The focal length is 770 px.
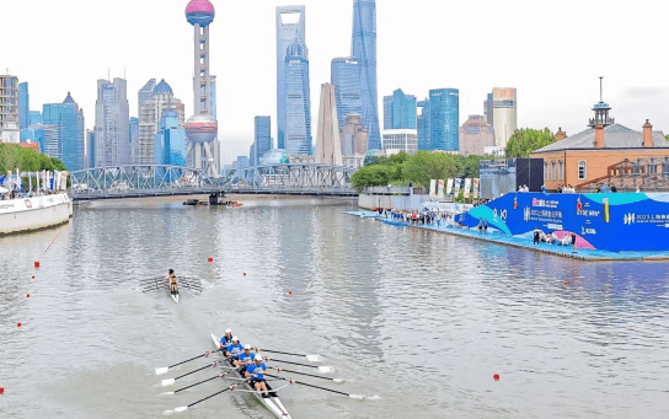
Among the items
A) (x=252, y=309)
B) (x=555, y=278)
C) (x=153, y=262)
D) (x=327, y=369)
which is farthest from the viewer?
(x=153, y=262)

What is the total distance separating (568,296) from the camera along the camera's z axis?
181 ft

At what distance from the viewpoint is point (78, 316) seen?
47.3m

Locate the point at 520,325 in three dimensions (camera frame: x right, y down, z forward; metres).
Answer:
(10.37, 6.46, 45.97)

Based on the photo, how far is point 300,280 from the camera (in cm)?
6588

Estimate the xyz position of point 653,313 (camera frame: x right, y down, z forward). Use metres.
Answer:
(18.61, 6.05, 48.80)

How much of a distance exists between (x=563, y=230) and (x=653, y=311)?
34.0 metres

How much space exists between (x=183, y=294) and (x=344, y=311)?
1305cm

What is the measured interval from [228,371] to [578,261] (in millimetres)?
48879

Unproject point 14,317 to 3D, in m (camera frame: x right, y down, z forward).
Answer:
(-19.71, 6.72, 46.37)

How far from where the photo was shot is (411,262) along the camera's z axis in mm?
77628

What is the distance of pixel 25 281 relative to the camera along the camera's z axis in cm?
6114

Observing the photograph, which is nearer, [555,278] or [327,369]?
[327,369]

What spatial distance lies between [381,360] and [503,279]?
95.4 ft

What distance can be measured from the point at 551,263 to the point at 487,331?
102 feet

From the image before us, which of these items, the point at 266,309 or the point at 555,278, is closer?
the point at 266,309

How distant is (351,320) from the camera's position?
47.8 meters

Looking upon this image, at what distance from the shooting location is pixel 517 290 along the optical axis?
192 ft

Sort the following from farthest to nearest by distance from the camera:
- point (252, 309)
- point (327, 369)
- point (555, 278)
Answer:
1. point (555, 278)
2. point (252, 309)
3. point (327, 369)

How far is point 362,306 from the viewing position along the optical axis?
52640 millimetres

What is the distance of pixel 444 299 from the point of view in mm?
55120

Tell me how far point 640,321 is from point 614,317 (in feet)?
4.82

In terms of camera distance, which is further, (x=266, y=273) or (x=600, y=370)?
(x=266, y=273)
